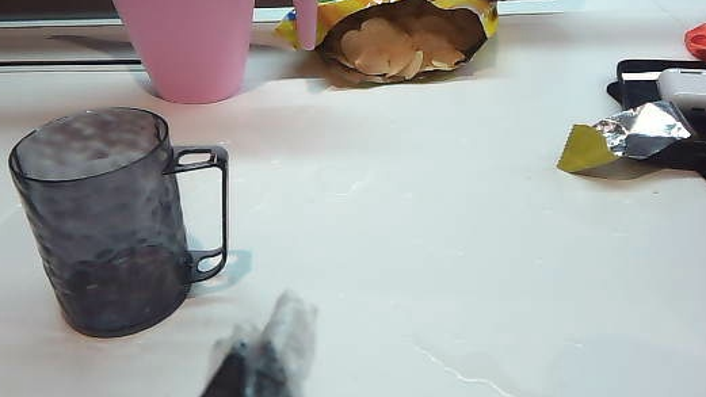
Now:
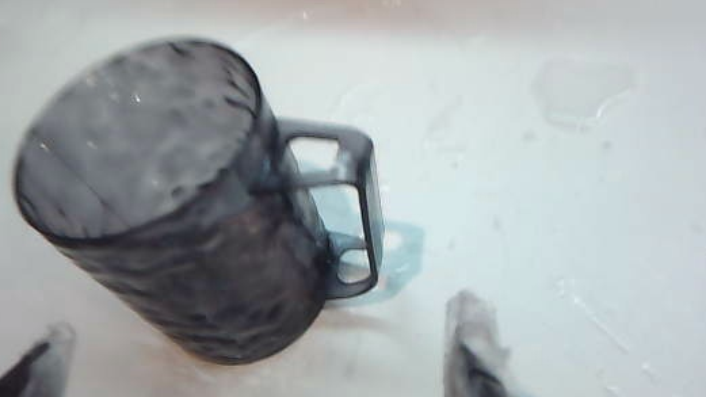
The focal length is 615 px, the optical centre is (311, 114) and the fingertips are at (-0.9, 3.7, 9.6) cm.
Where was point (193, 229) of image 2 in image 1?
[112, 183]
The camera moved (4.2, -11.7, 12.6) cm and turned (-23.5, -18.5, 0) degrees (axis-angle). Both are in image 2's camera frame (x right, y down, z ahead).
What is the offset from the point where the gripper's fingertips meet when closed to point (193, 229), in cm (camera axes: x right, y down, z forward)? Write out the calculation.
In image 1: (112, 183)
Lens distortion: small
Corrected for the turn = (112, 183) rotated by (23.5, 18.5, 0) degrees = (316, -75)
Shift in y = -75 - 229 = -304 px
Pixels from centre = -75 - 114 = -189 px
Depth = (focal length * move down - pixels from centre * move ahead) / shift = (615 * (-11.7) - (-189) * 12.6) / (-304) = (-7195.5 - (-2381.4)) / (-304) = -4814.1 / (-304) = 15.8 cm
Right of the camera = (x - centre x) * depth / focal length = (193 - 311) * 15.8 / 615 = -3.0 cm
Down from the camera = (y - centre y) * depth / focal length = (229 - 114) * 15.8 / 615 = 3.0 cm
Offset = (right, down, depth) - fingertips = (-3.0, 3.0, 15.8) - (-0.9, 3.7, 9.6) = (-2.1, -0.7, 6.2) cm
Between the fingers? no
